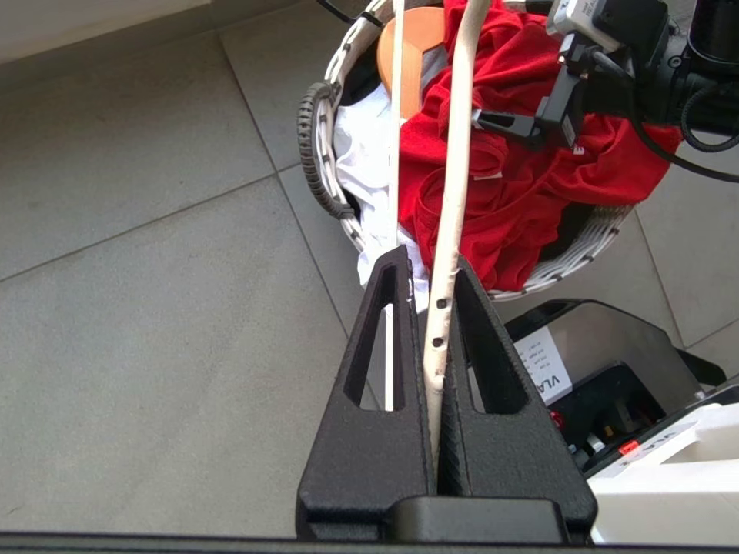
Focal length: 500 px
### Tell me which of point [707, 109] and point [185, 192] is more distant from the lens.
Point [185, 192].

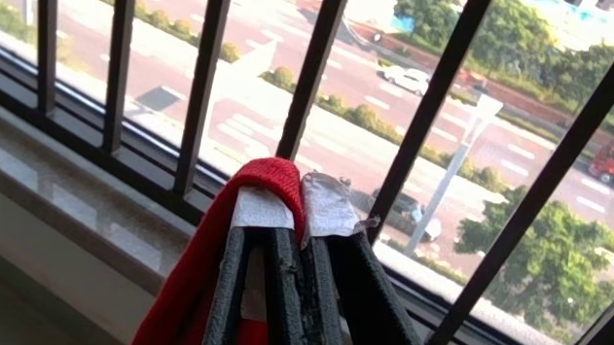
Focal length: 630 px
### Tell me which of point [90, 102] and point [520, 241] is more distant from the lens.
Point [90, 102].

